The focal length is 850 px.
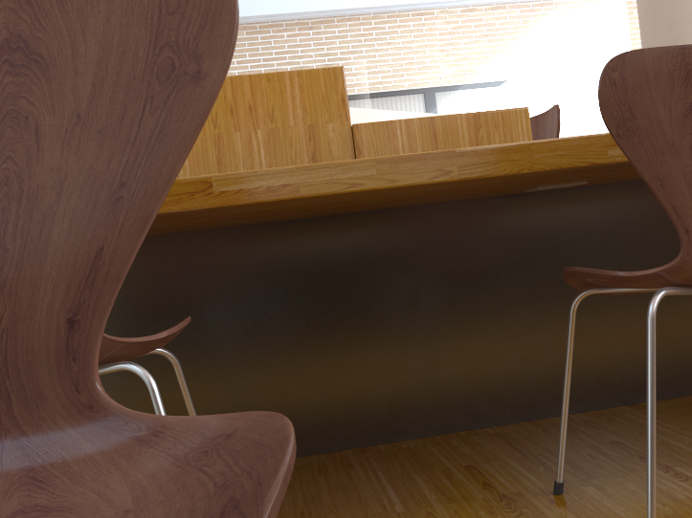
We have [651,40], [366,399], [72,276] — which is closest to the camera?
[72,276]

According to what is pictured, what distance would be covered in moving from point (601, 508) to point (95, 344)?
1104 mm

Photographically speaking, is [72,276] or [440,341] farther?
[440,341]

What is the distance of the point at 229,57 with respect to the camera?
0.51 m

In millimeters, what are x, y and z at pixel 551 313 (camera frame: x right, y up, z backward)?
(505, -135, -2058)

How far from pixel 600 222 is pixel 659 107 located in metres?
0.98

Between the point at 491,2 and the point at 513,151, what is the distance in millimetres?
5996

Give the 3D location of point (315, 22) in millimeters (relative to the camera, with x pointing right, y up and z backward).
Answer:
(-240, 1874, -6757)

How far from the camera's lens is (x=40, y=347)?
1.58 feet

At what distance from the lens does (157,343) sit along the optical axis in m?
1.13

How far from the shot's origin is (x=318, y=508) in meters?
1.58

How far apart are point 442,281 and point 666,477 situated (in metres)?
0.73

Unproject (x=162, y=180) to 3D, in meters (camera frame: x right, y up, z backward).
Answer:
(-0.11, 0.05, -0.50)

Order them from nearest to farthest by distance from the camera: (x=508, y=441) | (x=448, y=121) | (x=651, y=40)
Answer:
(x=508, y=441) → (x=448, y=121) → (x=651, y=40)

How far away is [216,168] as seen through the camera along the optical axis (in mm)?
2209

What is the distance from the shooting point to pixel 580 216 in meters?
2.07

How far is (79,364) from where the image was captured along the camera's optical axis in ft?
1.59

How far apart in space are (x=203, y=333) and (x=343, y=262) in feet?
1.19

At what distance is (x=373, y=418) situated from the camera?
201 centimetres

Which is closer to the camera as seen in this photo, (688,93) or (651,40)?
(688,93)

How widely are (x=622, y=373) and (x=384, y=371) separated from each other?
0.60 meters

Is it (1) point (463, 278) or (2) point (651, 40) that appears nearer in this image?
(1) point (463, 278)

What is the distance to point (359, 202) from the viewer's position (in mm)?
1575
